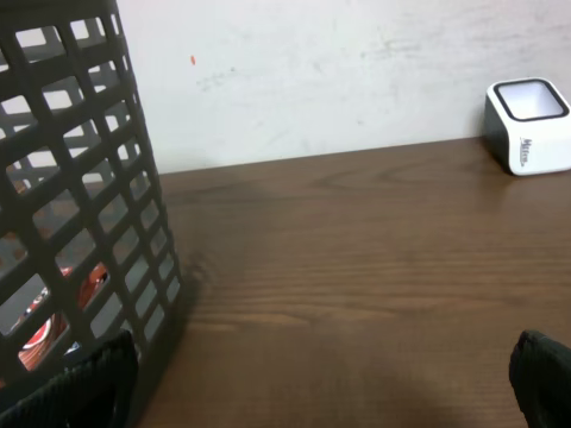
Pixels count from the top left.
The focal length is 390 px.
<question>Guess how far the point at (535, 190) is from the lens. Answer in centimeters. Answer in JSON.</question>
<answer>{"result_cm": 41.6}</answer>
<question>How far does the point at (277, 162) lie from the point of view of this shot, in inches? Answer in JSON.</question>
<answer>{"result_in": 24.0}</answer>
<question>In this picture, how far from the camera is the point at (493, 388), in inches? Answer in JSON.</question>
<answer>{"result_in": 9.4}</answer>
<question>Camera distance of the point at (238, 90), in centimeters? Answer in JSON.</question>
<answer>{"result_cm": 58.1}</answer>
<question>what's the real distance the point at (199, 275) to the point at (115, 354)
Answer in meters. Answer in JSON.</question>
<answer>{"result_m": 0.318}</answer>
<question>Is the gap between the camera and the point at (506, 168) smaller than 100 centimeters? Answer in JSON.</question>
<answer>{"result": true}</answer>
